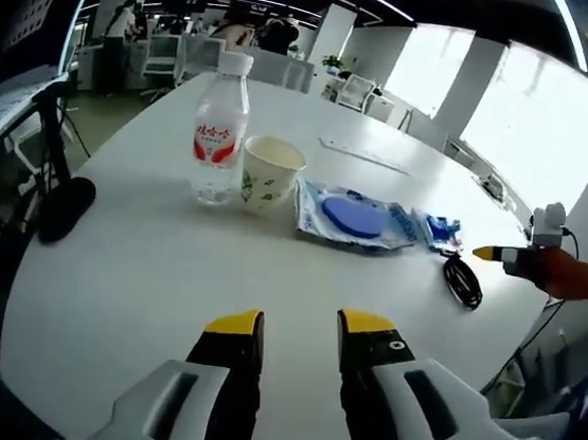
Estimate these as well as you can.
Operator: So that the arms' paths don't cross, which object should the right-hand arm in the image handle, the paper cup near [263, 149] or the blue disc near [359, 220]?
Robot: the blue disc
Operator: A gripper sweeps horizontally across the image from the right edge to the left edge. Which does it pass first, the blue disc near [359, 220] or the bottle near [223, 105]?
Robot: the blue disc
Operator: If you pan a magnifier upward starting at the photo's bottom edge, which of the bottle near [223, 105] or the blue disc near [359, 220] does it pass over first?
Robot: the blue disc
